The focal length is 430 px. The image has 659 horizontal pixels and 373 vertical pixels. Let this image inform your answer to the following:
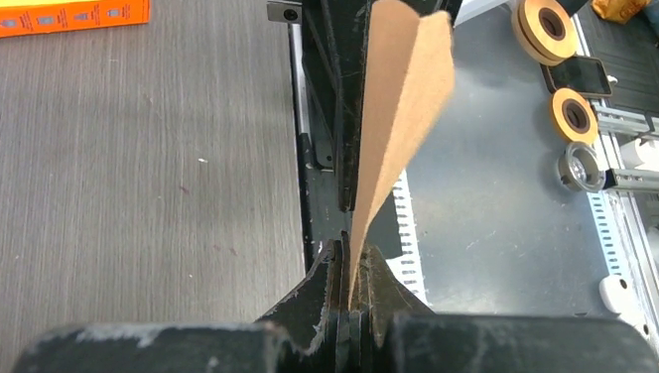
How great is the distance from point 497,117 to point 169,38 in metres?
0.444

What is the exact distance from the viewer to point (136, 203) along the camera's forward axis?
15.37 inches

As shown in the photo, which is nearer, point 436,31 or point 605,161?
point 436,31

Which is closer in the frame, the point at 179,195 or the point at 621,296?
the point at 179,195

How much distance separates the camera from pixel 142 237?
0.383 meters

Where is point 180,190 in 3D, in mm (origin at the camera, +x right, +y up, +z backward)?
(-138, -4, -408)

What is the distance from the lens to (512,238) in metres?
0.550

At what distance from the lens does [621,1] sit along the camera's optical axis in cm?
246.9

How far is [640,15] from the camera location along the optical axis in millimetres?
2729

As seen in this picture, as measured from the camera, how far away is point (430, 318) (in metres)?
0.034

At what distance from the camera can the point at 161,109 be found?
0.428 metres

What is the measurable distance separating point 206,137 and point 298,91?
0.119 metres

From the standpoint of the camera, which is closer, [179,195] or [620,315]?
[179,195]

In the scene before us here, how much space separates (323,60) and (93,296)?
30.1 centimetres

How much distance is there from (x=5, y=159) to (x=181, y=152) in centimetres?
13.4

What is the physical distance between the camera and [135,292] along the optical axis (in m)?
0.367

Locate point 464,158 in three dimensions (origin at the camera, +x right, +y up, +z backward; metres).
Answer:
(0.181, 0.038, -0.562)

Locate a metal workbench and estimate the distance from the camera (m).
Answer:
[494, 186], 0.568 m
